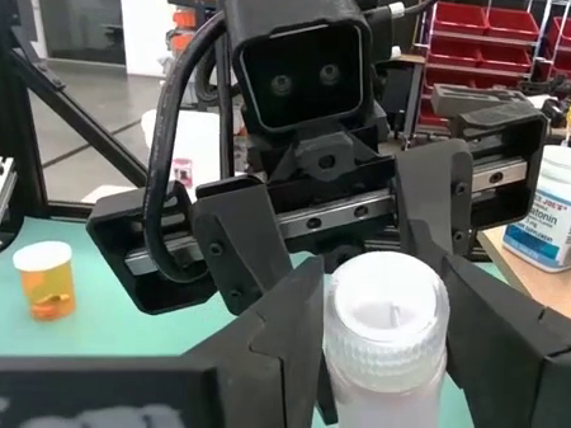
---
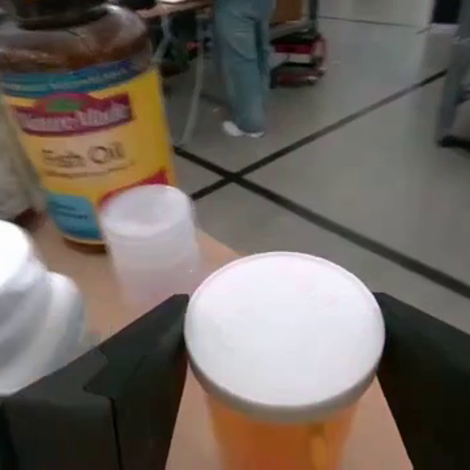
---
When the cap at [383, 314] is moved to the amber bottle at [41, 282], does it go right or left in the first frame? Left.
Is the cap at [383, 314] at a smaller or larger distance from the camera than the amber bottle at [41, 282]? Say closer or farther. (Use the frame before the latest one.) Closer.
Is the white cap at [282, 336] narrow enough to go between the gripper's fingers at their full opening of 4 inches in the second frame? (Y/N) Y.
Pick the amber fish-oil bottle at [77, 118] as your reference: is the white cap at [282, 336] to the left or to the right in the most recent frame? Right.
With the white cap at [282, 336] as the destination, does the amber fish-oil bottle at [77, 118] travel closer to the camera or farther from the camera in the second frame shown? Closer.
